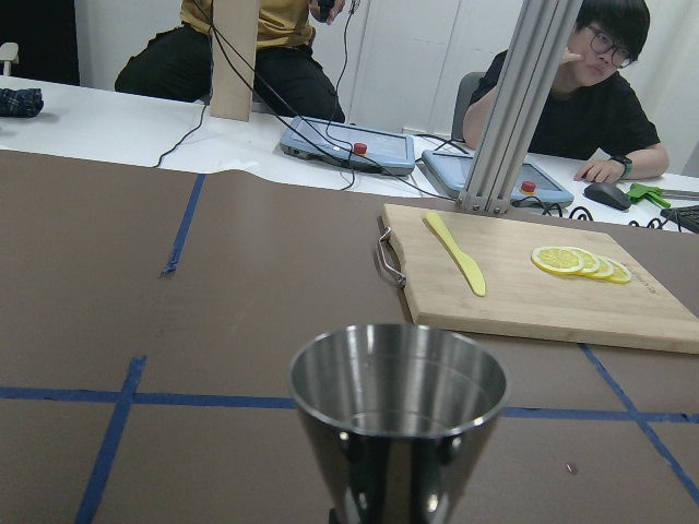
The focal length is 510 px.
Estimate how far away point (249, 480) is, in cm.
31.1
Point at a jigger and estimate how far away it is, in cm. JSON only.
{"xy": [401, 401], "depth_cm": 14.5}
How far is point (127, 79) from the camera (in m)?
1.329
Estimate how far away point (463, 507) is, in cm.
32.2
